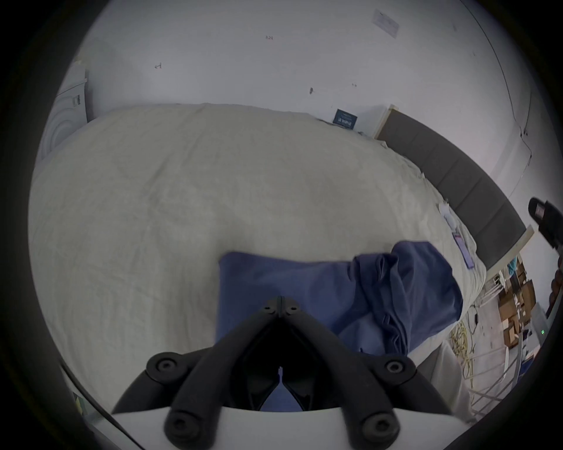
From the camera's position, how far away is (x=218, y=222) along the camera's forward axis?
20.9 cm

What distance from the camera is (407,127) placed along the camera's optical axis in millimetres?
728

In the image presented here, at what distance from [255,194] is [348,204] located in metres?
0.183

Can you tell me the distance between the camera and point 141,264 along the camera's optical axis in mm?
140

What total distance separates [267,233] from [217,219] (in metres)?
0.070

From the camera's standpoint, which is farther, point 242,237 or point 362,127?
point 362,127

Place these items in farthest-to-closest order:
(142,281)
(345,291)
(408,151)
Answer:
(408,151) > (345,291) > (142,281)

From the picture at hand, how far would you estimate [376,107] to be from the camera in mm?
893

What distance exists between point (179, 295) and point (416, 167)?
107.1cm

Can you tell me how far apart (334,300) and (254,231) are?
0.131 meters

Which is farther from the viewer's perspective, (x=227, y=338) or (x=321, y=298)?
(x=321, y=298)

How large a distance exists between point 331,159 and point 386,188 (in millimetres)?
185

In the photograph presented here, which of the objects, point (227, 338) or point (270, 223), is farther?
point (270, 223)

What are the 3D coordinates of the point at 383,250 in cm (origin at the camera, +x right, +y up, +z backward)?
(18.2, -4.4, -26.2)

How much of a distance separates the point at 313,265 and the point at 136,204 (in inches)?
10.60

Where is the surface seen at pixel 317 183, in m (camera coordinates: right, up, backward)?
(0.074, 0.087, -0.331)

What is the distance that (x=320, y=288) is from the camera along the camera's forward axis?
17.4cm

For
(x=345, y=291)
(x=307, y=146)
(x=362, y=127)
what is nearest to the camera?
(x=345, y=291)

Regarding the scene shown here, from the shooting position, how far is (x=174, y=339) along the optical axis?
0.109 metres

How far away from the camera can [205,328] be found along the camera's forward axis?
0.127 m

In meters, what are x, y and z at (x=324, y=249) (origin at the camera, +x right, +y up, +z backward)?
(0.059, -0.034, -0.228)

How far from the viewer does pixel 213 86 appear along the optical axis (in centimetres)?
69.5

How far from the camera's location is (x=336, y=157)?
0.460 m
